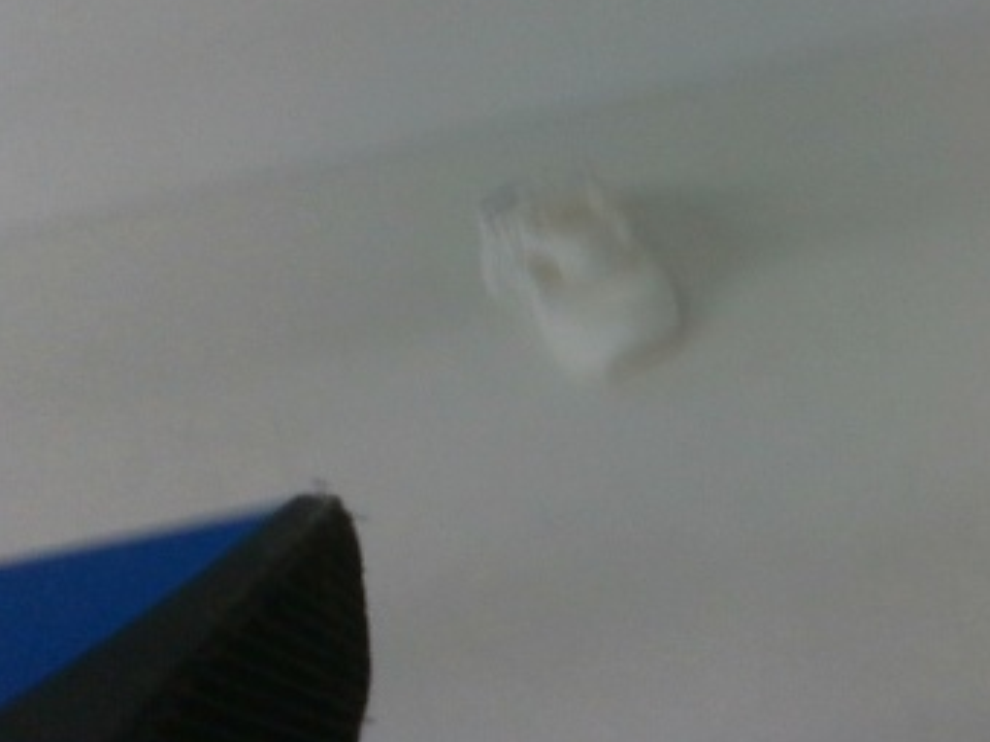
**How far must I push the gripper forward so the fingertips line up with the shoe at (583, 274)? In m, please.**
Around 0.325 metres to go.

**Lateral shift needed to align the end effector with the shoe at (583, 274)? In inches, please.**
That's 1.7 inches left.

